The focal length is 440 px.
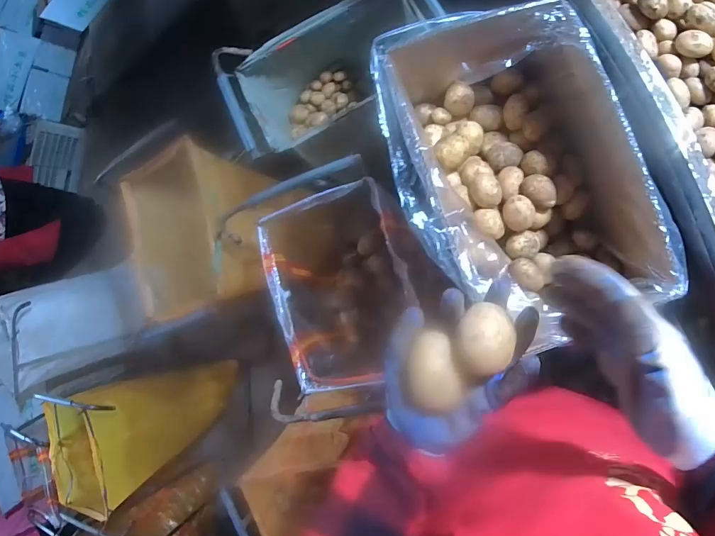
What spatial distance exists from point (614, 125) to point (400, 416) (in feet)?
1.369

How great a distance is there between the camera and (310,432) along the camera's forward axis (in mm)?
721

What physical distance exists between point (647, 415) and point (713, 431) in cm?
5.1

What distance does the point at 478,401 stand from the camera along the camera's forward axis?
35.3cm

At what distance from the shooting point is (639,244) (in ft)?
1.521

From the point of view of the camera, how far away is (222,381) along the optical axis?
1.372 metres

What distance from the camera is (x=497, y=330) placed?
0.326 meters

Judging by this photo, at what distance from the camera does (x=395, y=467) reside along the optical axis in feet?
1.144

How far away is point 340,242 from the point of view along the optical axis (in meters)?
1.157

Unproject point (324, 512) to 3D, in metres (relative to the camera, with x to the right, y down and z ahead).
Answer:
(-0.039, 0.217, 0.353)

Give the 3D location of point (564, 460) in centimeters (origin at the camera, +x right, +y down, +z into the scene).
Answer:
(18.2, 17.0, 33.0)

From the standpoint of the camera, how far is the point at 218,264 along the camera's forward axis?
661 millimetres

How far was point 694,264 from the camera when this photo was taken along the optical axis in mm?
463

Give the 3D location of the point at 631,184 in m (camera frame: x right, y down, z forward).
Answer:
(0.326, -0.118, 0.455)
